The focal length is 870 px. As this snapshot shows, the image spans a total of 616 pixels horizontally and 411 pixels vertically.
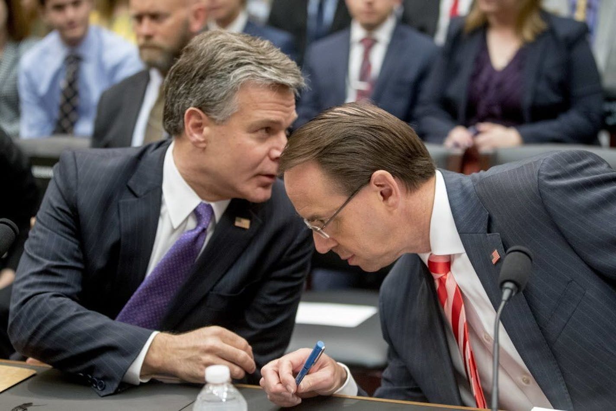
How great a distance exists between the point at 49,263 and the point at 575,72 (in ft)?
8.90

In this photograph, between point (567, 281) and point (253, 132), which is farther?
point (253, 132)

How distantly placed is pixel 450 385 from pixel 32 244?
1.13 metres

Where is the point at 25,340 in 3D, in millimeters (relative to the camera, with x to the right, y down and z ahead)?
(-695, 333, 2143)

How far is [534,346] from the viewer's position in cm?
192

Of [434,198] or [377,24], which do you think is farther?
[377,24]

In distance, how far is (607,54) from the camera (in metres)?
4.45

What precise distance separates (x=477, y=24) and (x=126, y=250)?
243cm

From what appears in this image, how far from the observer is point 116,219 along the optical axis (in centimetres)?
237

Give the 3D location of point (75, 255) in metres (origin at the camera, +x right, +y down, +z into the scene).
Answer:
(-0.61, 0.13, 2.30)

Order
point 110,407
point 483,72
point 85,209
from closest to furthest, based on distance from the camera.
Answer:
1. point 110,407
2. point 85,209
3. point 483,72

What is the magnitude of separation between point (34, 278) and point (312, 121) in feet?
2.70

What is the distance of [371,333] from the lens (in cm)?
302

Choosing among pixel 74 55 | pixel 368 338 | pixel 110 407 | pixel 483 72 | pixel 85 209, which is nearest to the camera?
pixel 110 407

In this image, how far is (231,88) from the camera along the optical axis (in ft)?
7.61

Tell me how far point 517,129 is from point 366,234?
6.82 ft

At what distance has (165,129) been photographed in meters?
2.52

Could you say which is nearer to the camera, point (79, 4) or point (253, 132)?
point (253, 132)

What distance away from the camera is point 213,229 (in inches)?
96.0

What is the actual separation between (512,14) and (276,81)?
6.83 ft

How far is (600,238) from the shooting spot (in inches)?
72.2

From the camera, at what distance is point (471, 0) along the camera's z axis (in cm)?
462

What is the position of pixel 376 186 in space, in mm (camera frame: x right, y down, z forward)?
(155, -42, 1963)
